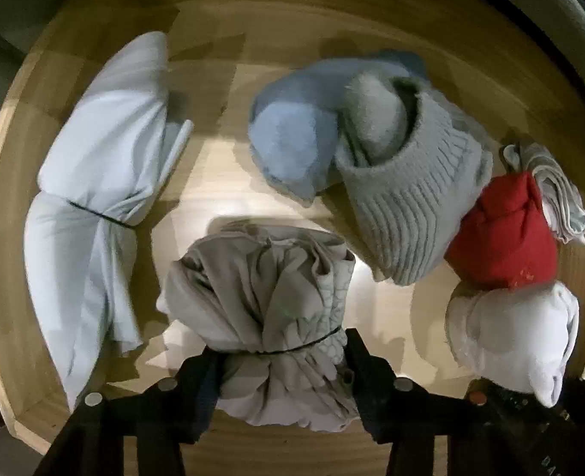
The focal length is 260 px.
**Question:** Length of the straight line joining the red roll @ (502, 240) and point (165, 75)? I need it in mm. Roughly is fine. Return JSON.
**Answer:** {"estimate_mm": 174}

**Question:** camera to the red roll @ (502, 240) distance pls
I need it in mm. Roughly is fine. Return JSON.
**Answer:** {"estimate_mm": 100}

**Question:** Tell me whether point (297, 329) is closer to the camera than point (428, 329). Return JSON.
**Answer:** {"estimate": true}

**Question:** please estimate depth for point (332, 308)
I need it in mm. Roughly is fine. Return JSON.
**Answer:** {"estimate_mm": 95}

**Question:** How far is point (428, 329) located from point (297, 329)? I need it in mm. Roughly is fine. Return JSON.
**Answer:** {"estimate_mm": 104}

**Question:** Compute the depth of point (246, 279) in camera coordinates. I need it in mm. Roughly is fine. Return JSON.
**Answer:** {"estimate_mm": 95}

**Question:** Is point (341, 221) out past 58 mm from the camera? Return JSON.
**Answer:** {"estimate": true}

